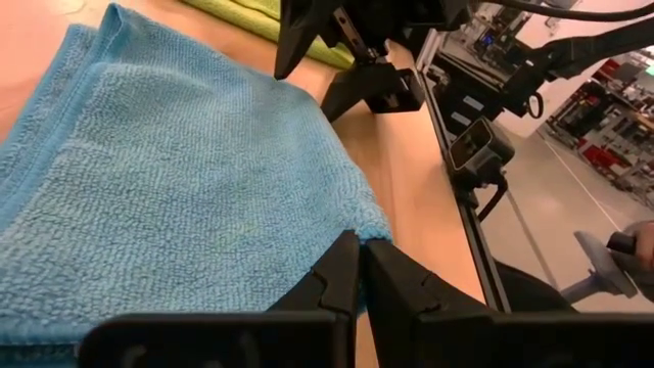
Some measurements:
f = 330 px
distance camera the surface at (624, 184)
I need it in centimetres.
Roughly 365.1 cm.

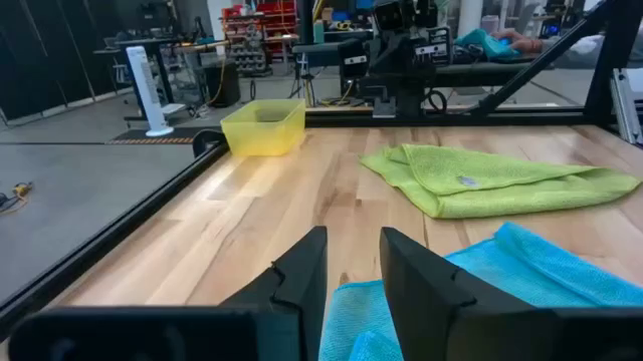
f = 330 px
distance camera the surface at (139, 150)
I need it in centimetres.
Roughly 240.8 cm.

